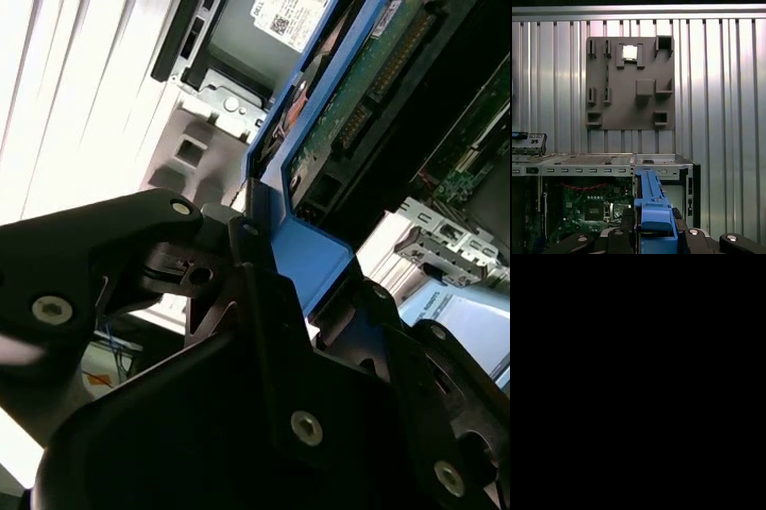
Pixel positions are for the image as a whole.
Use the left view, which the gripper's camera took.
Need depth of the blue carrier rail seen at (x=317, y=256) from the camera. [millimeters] About 130 mm.
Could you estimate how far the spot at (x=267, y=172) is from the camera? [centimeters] About 17.3 cm.
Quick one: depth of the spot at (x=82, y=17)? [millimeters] About 413 mm.
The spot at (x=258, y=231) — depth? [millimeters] About 118 mm.
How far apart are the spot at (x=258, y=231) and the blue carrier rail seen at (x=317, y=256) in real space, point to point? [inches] About 0.9 in.
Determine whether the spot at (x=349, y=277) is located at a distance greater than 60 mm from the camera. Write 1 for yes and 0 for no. 1
